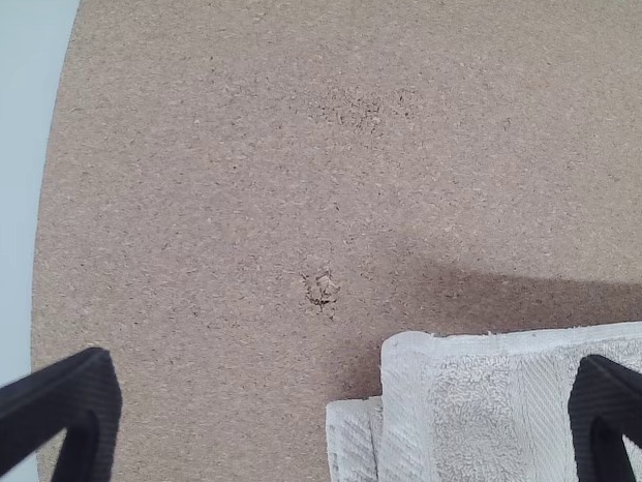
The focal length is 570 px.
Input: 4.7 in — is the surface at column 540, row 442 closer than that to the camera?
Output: no
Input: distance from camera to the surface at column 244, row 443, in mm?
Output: 212 mm
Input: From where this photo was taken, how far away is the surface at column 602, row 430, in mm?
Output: 83 mm
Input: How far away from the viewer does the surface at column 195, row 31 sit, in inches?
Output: 8.5 in
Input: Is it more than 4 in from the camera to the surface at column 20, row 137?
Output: yes
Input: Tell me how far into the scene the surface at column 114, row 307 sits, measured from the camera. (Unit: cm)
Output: 20.9 cm
